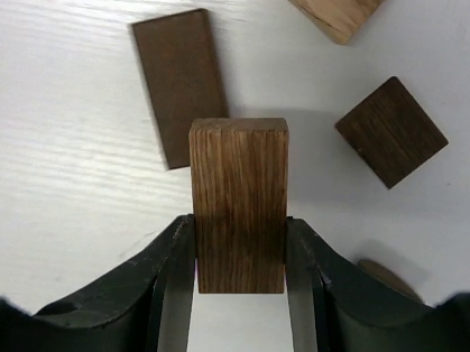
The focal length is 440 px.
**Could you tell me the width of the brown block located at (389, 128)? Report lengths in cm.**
about 2.9 cm

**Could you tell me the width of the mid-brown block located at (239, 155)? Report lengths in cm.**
about 3.0 cm

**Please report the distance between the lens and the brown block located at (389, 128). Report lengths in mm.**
about 170 mm

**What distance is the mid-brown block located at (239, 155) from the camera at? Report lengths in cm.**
about 13.6 cm

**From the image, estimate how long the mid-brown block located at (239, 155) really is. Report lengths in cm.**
about 5.9 cm

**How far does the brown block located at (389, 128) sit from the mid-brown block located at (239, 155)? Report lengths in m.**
about 0.068 m

